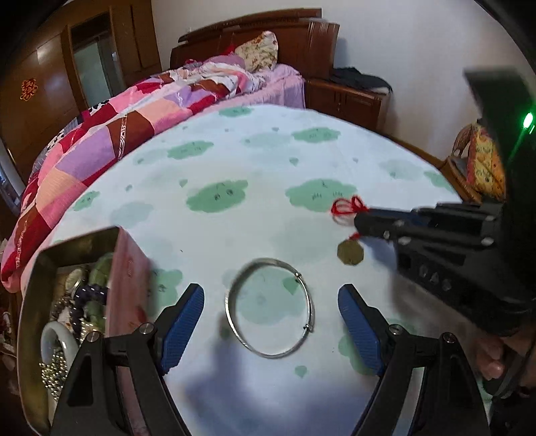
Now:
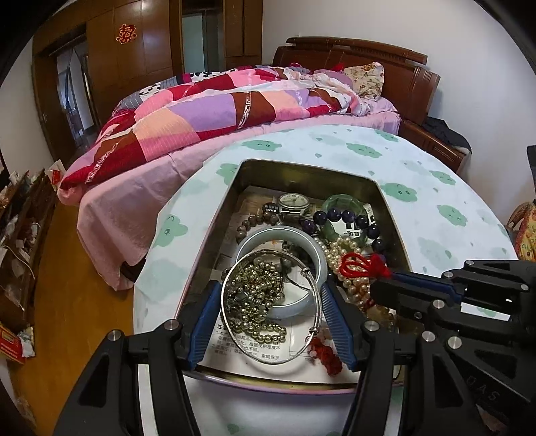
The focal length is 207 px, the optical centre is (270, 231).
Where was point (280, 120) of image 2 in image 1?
[160, 131]
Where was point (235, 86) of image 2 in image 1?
[116, 112]
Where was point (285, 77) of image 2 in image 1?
[171, 80]
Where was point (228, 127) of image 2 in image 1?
[109, 163]
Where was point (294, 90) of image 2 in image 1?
[174, 92]
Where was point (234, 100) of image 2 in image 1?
[110, 131]
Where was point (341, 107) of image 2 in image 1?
[229, 91]
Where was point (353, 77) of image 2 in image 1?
[244, 54]
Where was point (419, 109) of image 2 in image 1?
[321, 63]
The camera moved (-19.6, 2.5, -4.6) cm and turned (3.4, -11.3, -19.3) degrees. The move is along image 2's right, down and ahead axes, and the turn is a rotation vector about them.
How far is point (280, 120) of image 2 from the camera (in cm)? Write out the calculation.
Match in image 1: (160, 131)
Lens distortion: too large to triangulate
Estimated depth ≈ 80.7 cm
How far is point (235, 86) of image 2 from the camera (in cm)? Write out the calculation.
Match in image 1: (116, 112)
Lens distortion: too large to triangulate
Estimated depth ≈ 86.5 cm
